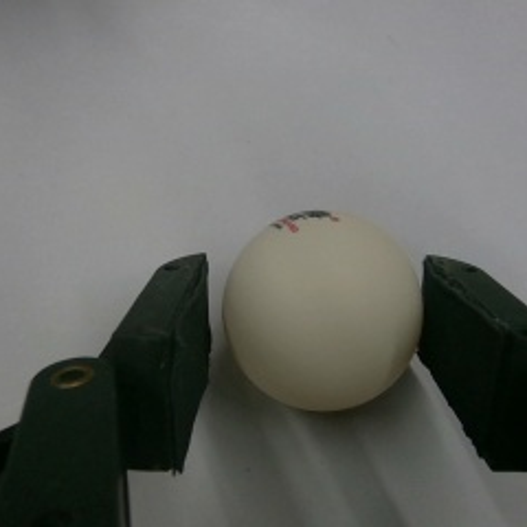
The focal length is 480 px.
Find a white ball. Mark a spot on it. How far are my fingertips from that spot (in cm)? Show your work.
Where the fingertips would meet: pixel (313, 290), depth ≈ 11.2 cm
White ball: pixel (323, 295), depth ≈ 7.5 cm
Forward = object depth - fingertip depth = 7.5 - 11.2 = -3.7 cm
Right of the fingertips ≈ -0.1 cm
Down from the fingertips ≈ -0.1 cm
Distance = √(forward² + right² + down²) = √((-3.7)² + (-0.1)² + (-0.1)²) = 3.7 cm
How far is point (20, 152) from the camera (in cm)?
13.5
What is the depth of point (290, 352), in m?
0.075
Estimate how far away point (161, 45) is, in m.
0.157
